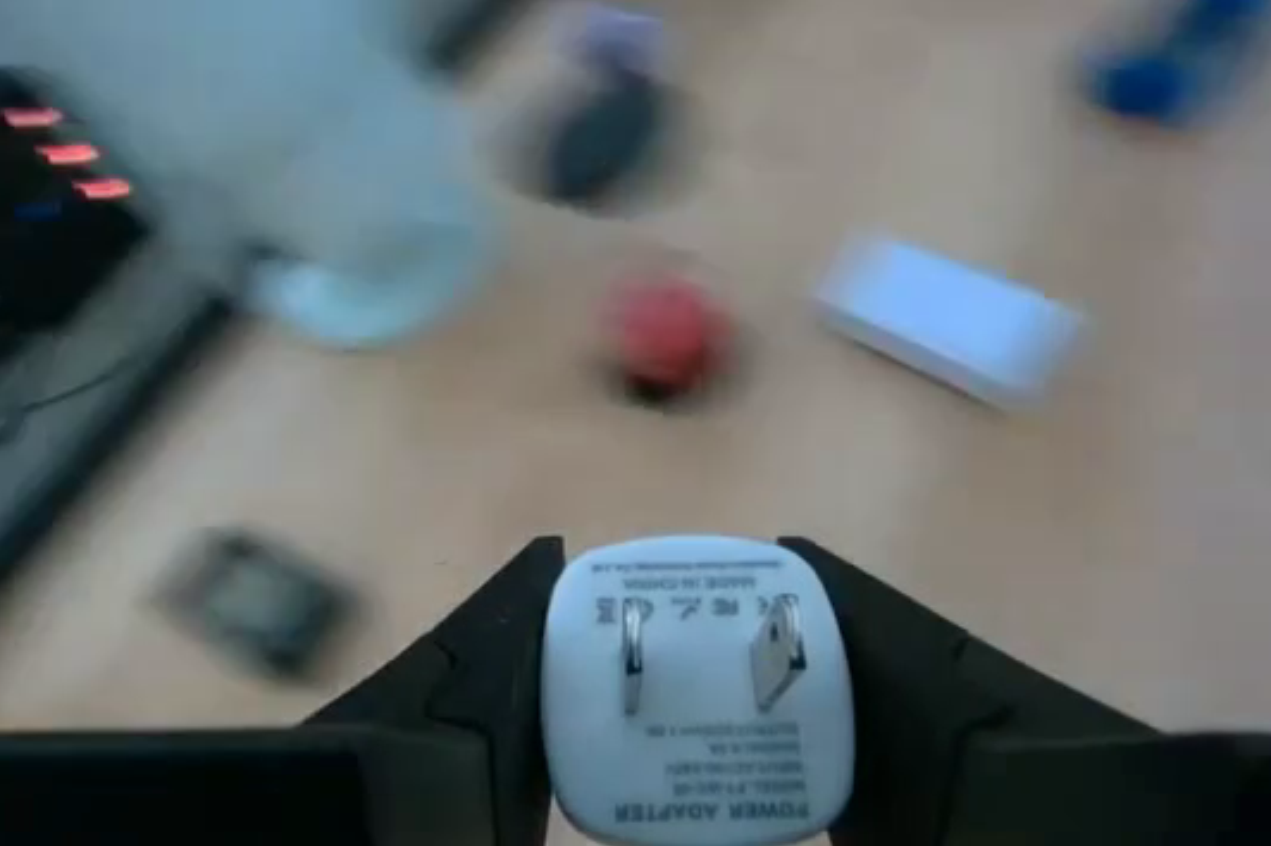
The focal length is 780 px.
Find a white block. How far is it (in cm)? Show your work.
Pixel: (964, 325)
Opposite edges: (920, 371), (969, 267)
Apparent span = √((969 − 920)² + (371 − 267)²) = 115 px
Real span ≈ 3.4 cm
Depth = focal length × real span ÷ apparent span = 780 × 3.4 ÷ 115 = 23.1 cm
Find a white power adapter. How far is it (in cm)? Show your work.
Pixel: (695, 704)
Opposite edges: (542, 692), (850, 692)
Apparent span = 850 − 542 = 308 px
Real span ≈ 2.9 cm
Depth = focal length × real span ÷ apparent span = 780 × 2.9 ÷ 308 = 7.3 cm
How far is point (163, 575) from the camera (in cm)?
28.5
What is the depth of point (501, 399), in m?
0.283
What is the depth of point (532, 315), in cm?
30.2
